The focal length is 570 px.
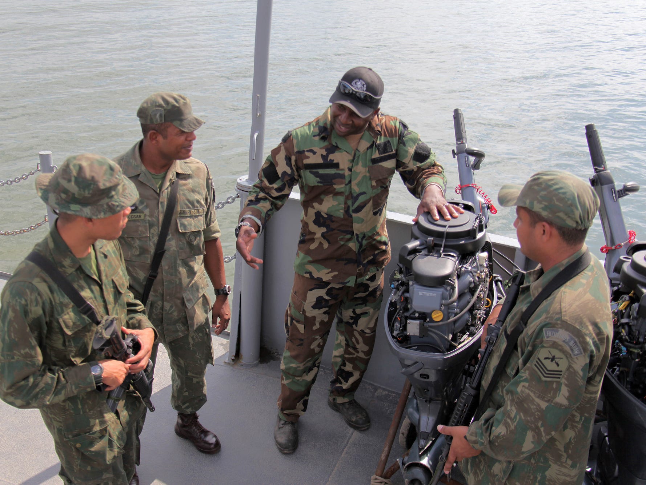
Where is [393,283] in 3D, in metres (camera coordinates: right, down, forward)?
(0.31, 0.18, 2.54)

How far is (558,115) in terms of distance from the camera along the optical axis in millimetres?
12284

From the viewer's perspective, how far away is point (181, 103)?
2475mm

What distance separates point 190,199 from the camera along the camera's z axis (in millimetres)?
2684

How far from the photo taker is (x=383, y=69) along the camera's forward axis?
608 inches

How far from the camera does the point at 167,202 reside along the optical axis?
2602mm

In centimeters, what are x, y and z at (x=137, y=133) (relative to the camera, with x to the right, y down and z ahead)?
(-386, -228, 1176)

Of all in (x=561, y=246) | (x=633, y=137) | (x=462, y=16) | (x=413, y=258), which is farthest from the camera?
(x=462, y=16)

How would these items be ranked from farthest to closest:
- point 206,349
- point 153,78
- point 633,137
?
point 153,78, point 633,137, point 206,349

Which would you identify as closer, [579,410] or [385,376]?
[579,410]

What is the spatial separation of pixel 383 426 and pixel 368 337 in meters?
0.59

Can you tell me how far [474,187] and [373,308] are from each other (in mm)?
826

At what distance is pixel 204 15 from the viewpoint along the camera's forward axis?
22326 mm

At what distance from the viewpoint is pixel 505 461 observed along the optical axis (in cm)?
195

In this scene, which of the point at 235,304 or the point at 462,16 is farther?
the point at 462,16

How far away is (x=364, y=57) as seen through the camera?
1658 centimetres

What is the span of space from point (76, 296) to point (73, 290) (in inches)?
0.9

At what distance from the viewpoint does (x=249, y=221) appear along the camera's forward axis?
273 cm

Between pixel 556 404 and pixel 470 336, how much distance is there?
2.13 ft

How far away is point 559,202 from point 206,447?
7.32ft

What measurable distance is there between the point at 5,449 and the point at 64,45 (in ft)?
56.3

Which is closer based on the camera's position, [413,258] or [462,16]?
[413,258]

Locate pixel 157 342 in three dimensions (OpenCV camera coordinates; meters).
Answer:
(-0.78, 0.47, 2.66)
